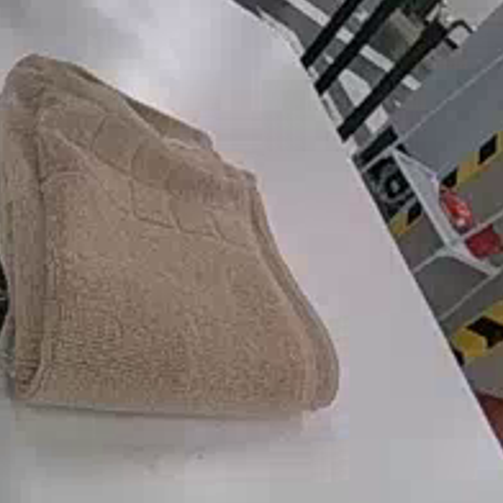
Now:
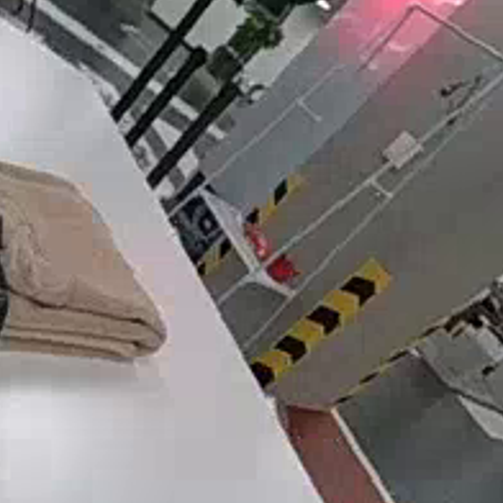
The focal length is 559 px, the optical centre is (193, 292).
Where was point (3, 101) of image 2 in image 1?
[193, 73]
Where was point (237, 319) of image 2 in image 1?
[425, 295]
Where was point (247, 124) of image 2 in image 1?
[449, 72]
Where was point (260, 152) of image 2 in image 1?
[466, 104]
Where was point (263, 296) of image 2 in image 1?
[458, 272]
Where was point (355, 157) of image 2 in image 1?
out of view
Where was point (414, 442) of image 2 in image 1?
out of view
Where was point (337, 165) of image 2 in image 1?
out of view
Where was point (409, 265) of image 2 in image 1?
out of view
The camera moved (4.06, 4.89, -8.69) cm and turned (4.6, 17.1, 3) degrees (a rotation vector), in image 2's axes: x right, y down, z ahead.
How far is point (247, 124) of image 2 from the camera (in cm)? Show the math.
In image 1: (449, 72)
Lens distortion: small
Corrected for the turn = (449, 72) rotated by (-4.6, -17.1, -3) degrees = (253, 130)
Parallax in x = 253 − 247 = 6 px, too small to triangulate
Depth by eye ≈ 288.1 cm
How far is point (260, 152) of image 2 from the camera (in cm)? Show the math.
In image 1: (466, 104)
Lens distortion: small
Corrected for the turn = (466, 104) rotated by (-4.6, -17.1, -3) degrees = (269, 159)
Parallax in x = 269 − 260 = 9 px, too small to triangulate
Depth by eye ≈ 272.4 cm
